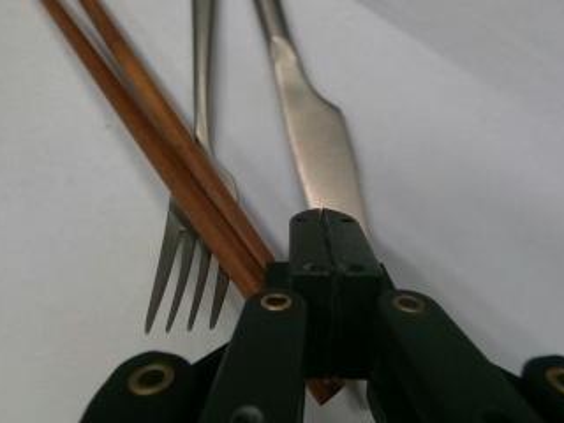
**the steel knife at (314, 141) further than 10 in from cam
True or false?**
False

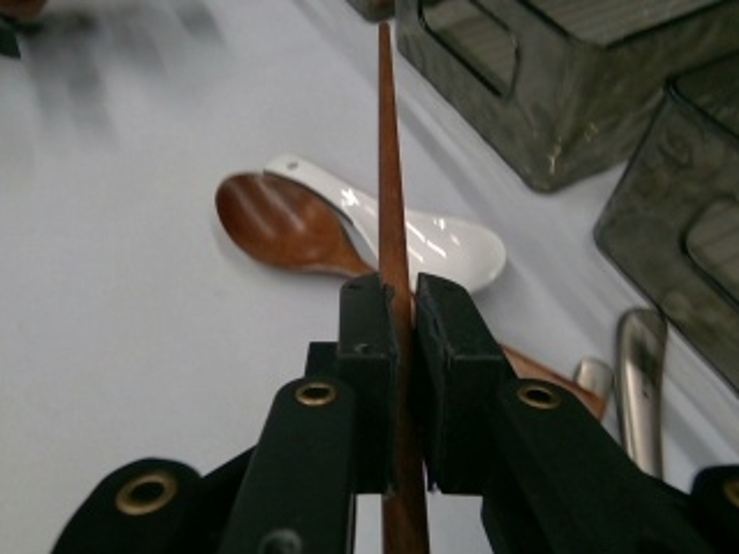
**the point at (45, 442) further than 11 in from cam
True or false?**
False

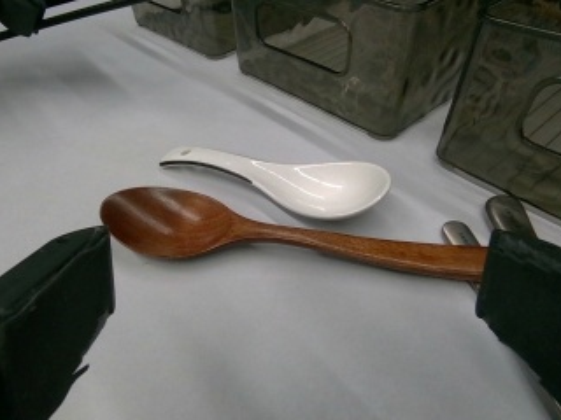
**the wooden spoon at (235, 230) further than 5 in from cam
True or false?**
True

